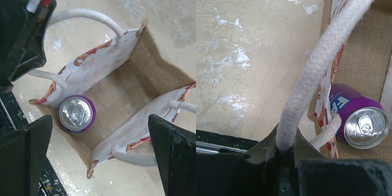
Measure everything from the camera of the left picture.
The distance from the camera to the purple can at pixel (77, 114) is 26cm.
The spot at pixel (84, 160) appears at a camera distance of 22cm.
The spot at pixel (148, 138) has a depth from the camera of 22cm.
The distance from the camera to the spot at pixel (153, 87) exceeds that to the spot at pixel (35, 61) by 15cm.
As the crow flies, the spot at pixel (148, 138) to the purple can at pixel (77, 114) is 11cm.
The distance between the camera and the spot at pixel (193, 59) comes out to 40cm.
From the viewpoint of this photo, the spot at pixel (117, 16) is 40cm away.
